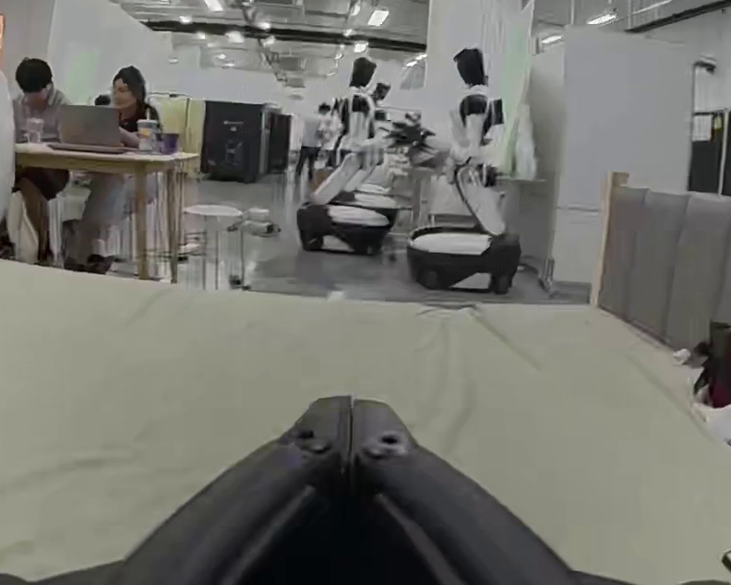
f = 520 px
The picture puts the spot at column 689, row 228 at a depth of 1.0 m.
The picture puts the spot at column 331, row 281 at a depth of 3.3 m.
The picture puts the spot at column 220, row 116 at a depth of 7.5 m.
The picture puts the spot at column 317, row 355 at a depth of 1.0 m.
